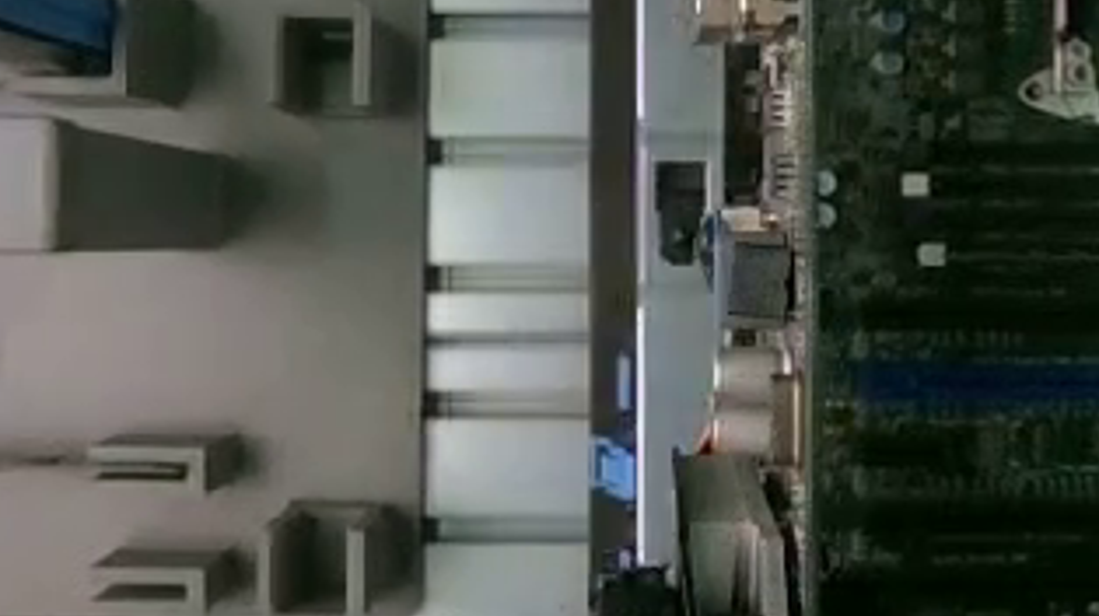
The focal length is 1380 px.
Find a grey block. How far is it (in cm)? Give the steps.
Location: (22, 183)
Edges: (78, 127), (78, 250)
Apparent size = 250 - 127 = 123 px
Real size ≈ 2.7 cm
Distance = focal length * real size / apparent size = 1380 * 2.7 / 123 = 30.3 cm
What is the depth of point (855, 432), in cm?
41.6
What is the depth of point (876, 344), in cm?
41.5
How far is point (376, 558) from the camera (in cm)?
40.2
